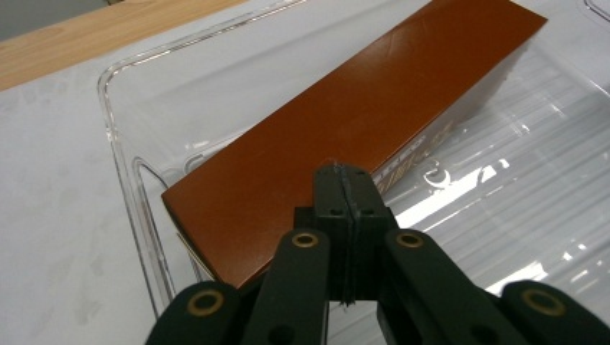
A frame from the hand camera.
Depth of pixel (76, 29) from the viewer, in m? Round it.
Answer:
0.28 m
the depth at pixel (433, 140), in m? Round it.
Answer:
0.17 m
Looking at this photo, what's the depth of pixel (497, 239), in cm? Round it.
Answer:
16 cm
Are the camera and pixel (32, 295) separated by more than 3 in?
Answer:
yep
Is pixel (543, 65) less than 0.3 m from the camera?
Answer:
yep
